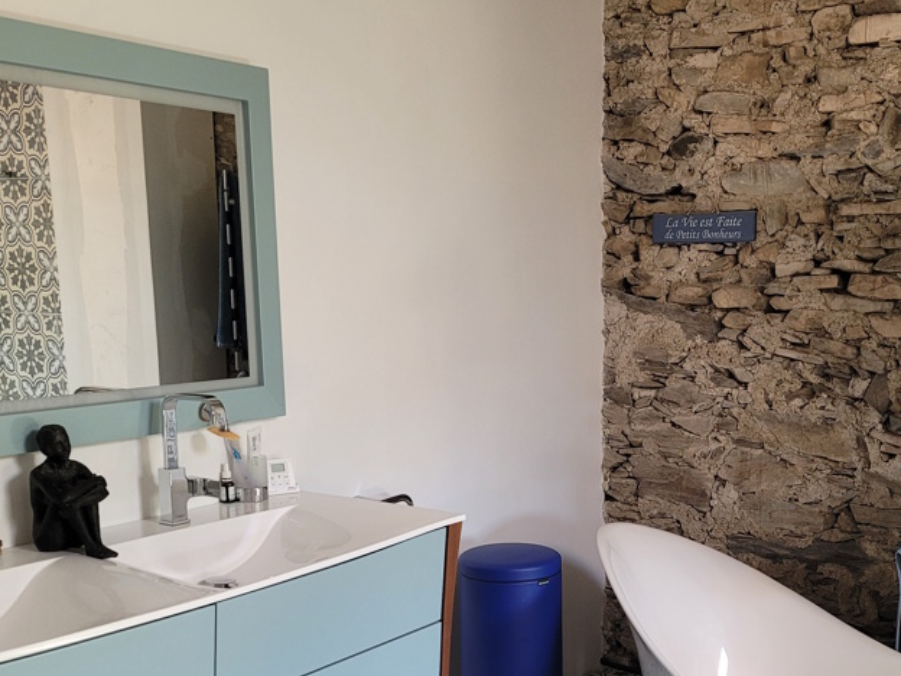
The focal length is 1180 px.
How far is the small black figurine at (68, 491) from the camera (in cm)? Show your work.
Edge pixels: (57, 424), (75, 551)
Real span ≈ 25.2 cm
Span in pixels = √((75 - 57)² + (551 - 424)²) = 128 px
Depth = focal length · real span / span in pixels = 1180 · 25.2 / 128 = 232.3 cm
